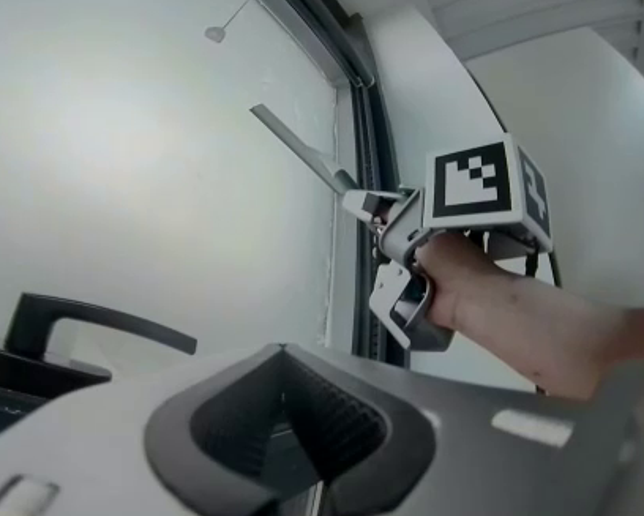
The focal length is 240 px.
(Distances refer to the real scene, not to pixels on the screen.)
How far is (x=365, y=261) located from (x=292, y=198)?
16.0cm

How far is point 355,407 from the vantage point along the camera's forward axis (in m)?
0.070

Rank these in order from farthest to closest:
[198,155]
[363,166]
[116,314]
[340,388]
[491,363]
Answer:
1. [363,166]
2. [491,363]
3. [198,155]
4. [116,314]
5. [340,388]

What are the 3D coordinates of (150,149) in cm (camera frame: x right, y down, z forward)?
(-15.9, -10.1, 17.5)

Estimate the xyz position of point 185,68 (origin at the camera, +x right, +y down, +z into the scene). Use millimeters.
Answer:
(-161, -231, 208)

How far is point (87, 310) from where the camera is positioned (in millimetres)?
100

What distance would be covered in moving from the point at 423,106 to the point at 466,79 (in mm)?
129

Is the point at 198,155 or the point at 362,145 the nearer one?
the point at 198,155

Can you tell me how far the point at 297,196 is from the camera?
36.9 centimetres

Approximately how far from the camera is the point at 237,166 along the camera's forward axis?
268 mm

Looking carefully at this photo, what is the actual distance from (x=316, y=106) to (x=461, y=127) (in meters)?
0.326

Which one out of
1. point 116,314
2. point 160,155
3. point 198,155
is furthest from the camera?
point 198,155

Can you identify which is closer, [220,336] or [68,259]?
[68,259]

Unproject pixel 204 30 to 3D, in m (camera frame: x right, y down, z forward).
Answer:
(-0.162, -0.334, 0.231)

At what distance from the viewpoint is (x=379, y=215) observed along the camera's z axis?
0.721 ft

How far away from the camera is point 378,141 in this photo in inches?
19.99

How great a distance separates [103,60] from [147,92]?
58mm

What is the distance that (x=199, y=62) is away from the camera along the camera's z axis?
22.5 cm

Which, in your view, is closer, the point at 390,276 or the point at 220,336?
the point at 390,276

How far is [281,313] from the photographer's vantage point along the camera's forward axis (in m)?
0.305

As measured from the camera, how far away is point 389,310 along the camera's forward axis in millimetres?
190

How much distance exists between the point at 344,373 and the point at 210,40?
42.5 centimetres

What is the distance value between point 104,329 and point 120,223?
0.085m
